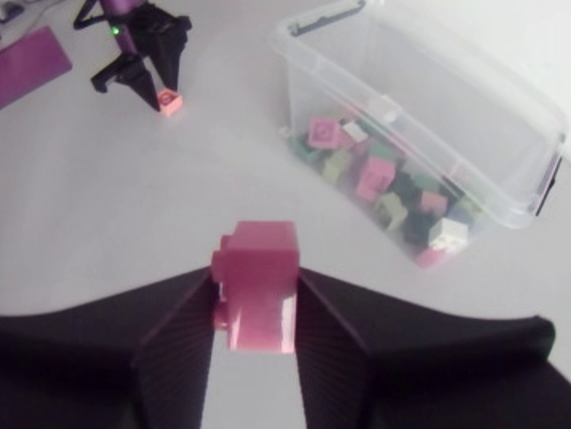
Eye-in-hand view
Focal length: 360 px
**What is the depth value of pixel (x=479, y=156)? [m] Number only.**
0.40

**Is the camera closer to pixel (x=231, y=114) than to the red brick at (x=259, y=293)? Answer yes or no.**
No

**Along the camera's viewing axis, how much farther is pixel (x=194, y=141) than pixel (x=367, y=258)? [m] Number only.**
0.07

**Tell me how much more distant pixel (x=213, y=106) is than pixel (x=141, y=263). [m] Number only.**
0.13

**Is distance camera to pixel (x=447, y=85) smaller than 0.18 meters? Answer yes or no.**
No

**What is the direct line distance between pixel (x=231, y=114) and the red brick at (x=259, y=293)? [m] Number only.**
0.43

